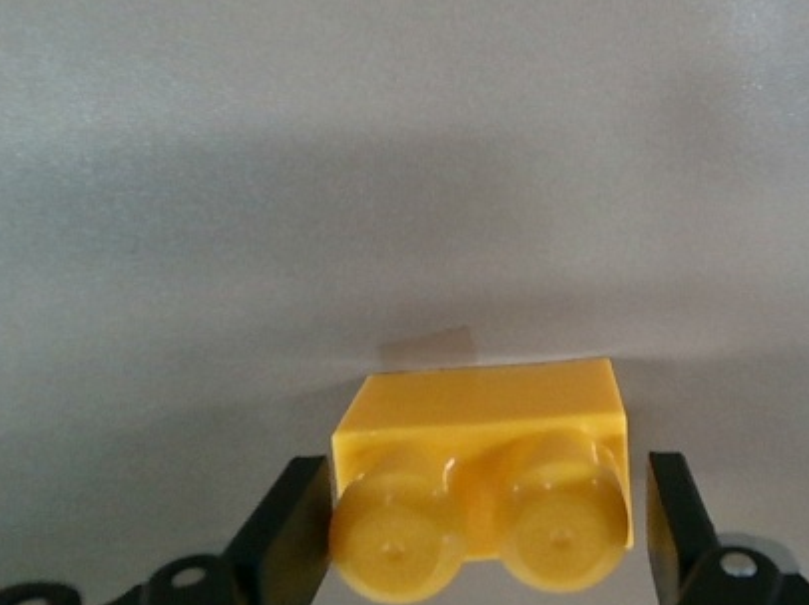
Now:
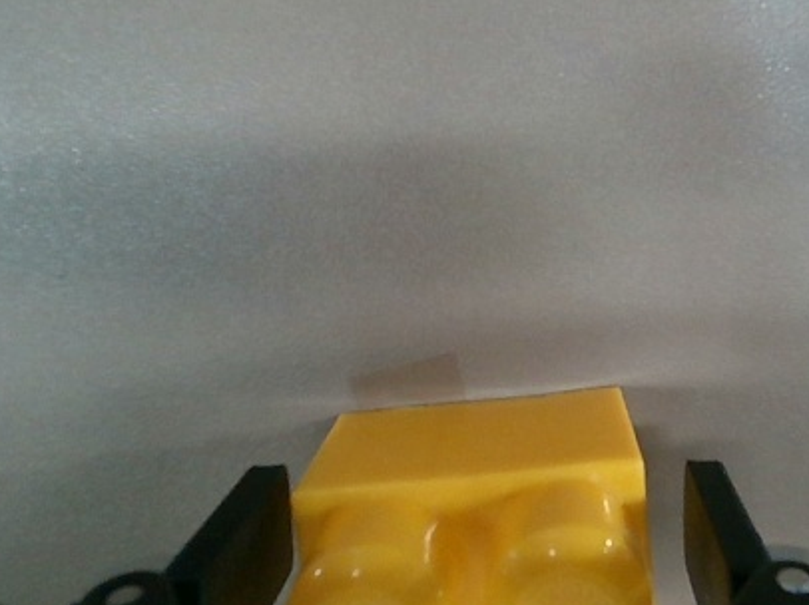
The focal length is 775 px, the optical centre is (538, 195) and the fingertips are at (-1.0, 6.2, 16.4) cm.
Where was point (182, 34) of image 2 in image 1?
[240, 47]
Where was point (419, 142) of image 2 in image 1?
[442, 143]
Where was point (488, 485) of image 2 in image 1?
[495, 432]
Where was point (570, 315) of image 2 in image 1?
[569, 294]
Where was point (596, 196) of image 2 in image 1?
[593, 193]
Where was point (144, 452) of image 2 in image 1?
[200, 405]
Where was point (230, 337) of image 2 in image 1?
[276, 307]
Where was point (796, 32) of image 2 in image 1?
[768, 56]
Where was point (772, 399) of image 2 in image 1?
[740, 370]
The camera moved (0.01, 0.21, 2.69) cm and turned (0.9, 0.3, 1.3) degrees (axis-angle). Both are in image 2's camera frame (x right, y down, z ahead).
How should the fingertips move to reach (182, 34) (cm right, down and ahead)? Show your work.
Same point in image 1: (240, 47)
Lens distortion: small
With the camera's turn undone = (240, 47) rotated by (-0.9, -0.3, -1.3) degrees = (233, 66)
Disparity in x = 233 − 182 = 51 px
Pixels from centre = 233 − 538 = -305 px
Depth = (focal length × move right − pixels from centre × move ahead) ÷ disparity = (775 × 0.01 − (-305) × 2.69) ÷ 51 = (7.75 − (-820.45)) ÷ 51 = 828.2 ÷ 51 = 16.2 cm
Right of the camera = (x − centre x) × depth ÷ focal length = (182 − 538) × 16.2 ÷ 775 = -7.4 cm
Down from the camera = (y − centre y) × depth ÷ focal length = (34 − 195) × 16.2 ÷ 775 = -3.4 cm
Offset = (right, down, depth) − fingertips = (-7.4, -3.4, 16.2) − (-1.0, 6.2, 16.4) = (-6.4, -9.6, -0.2) cm
Would the fingertips close on that exact spot? no
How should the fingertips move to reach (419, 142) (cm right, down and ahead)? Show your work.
Same point in image 1: (442, 143)
Lens distortion: small
With the camera's turn undone = (442, 143) rotated by (-0.9, -0.3, -1.3) degrees = (437, 157)
Disparity in x = 437 − 419 = 18 px
Pixels from centre = 437 − 538 = -101 px
Depth = (focal length × move right − pixels from centre × move ahead) ÷ disparity = (775 × 0.01 − (-101) × 2.69) ÷ 18 = (7.75 − (-271.69)) ÷ 18 = 279.44 ÷ 18 = 15.5 cm
Right of the camera = (x − centre x) × depth ÷ focal length = (419 − 538) × 15.5 ÷ 775 = -2.4 cm
Down from the camera = (y − centre y) × depth ÷ focal length = (142 − 195) × 15.5 ÷ 775 = -1.1 cm
Offset = (right, down, depth) − fingertips = (-2.4, -1.1, 15.5) − (-1.0, 6.2, 16.4) = (-1.4, -7.3, -0.9) cm
Would the fingertips close on that exact spot? no
